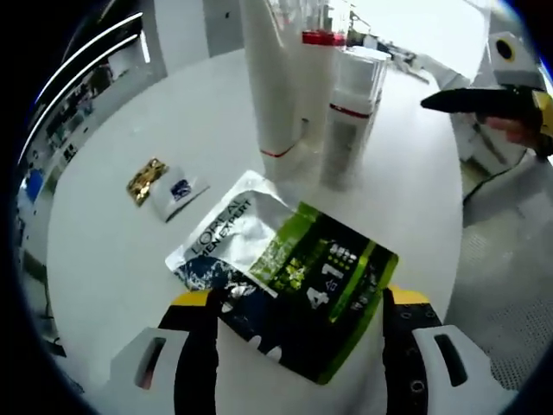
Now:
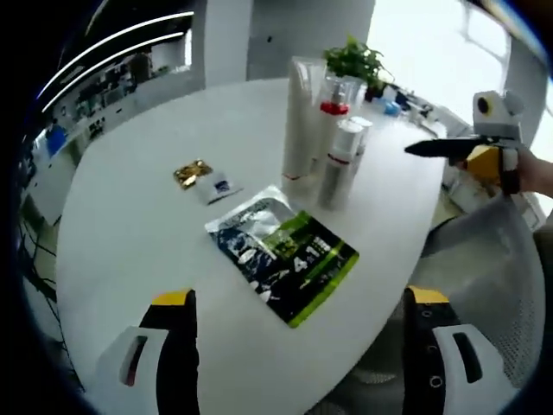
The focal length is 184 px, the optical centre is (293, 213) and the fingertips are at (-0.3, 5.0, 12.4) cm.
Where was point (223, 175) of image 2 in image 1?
[181, 172]
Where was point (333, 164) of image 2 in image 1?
[343, 121]
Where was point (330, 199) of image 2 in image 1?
[341, 175]
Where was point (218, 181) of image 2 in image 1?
[175, 182]
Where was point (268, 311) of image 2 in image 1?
[283, 372]
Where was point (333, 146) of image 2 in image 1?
[341, 91]
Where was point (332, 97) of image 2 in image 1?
[317, 22]
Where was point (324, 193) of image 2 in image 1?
[330, 167]
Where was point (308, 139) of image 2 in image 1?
[290, 90]
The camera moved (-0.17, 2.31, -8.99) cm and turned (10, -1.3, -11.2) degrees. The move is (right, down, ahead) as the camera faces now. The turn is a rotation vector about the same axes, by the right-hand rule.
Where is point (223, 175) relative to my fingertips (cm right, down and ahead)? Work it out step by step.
In image 1: (181, 172)
Lens distortion: too large to triangulate
Estimated depth: about 28.3 cm
Right of the camera: about -11.5 cm
Down from the camera: about -6.2 cm
Offset = (right, down, depth) - fingertips = (-11.5, -6.2, 28.3) - (-0.3, 5.0, 12.4) = (-11.2, -11.2, 15.9) cm
If I closed now, would that point be between the fingertips? no
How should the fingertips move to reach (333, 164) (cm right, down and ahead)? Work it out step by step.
In image 1: (343, 121)
Lens distortion: too large to triangulate
Estimated depth: about 20.2 cm
Right of the camera: about 4.5 cm
Down from the camera: about -5.5 cm
Offset = (right, down, depth) - fingertips = (4.5, -5.5, 20.2) - (-0.3, 5.0, 12.4) = (4.8, -10.5, 7.8) cm
If I closed now, would that point be between the fingertips? no
